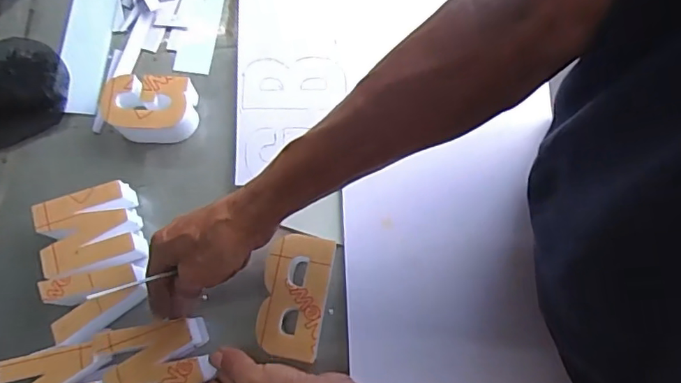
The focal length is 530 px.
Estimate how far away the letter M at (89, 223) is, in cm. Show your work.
Edges: (34, 226), (139, 204)
True size ≈ 10.3 cm
Size in the image = √((139 − 34)² + (226 − 204)²) = 107 px
Distance = focal length × true size / size in the image = 530 × 10.3 / 107 = 51.0 cm
